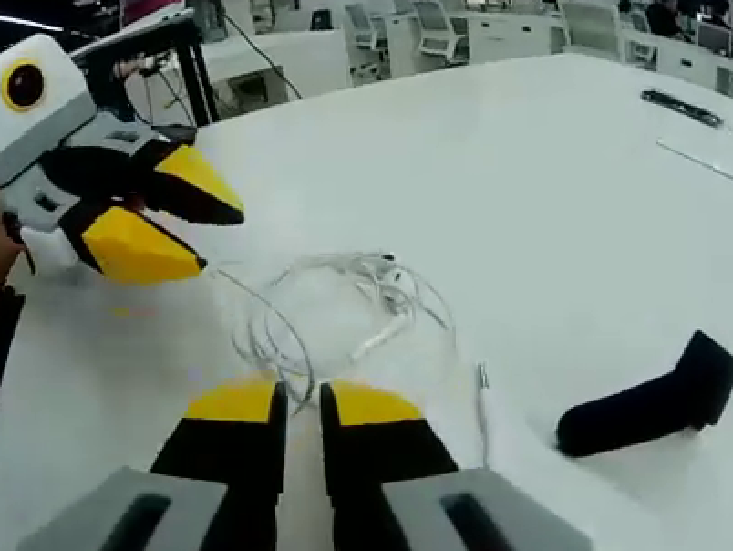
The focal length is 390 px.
Question: how far away is pixel (542, 24) from the camera in this shot
Report lengths in meters. Digits only.
Answer: 2.09

Question: camera to pixel (520, 42) distance pls
Report lengths in meters. Digits only.
Answer: 2.29

Question: How far away does pixel (423, 42) sit from the point where this was shot? Report lengths in meters. Digits only.
Answer: 3.15

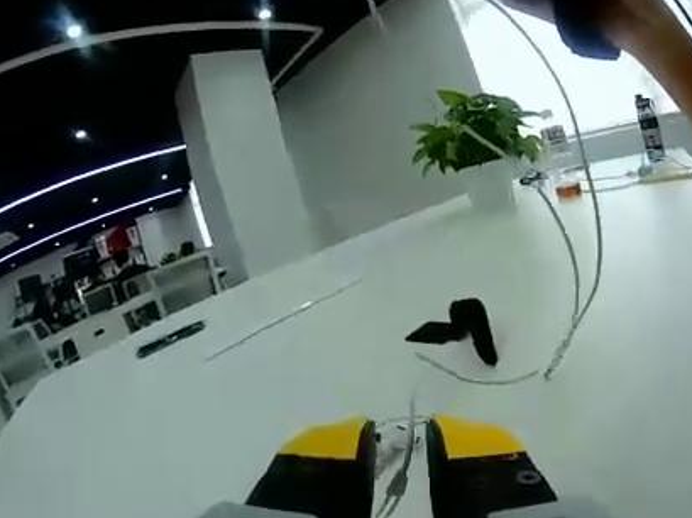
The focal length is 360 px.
Question: how far away is pixel (252, 131) from the camera in this shot
Report lengths in meters. Digits only.
Answer: 2.68

Question: camera to pixel (224, 430) distance pls
Report lengths in meters. Digits only.
Answer: 0.23

Question: How far away does pixel (244, 444) sit from the point where this was shot? Report lengths in meters. Digits only.
Answer: 0.21

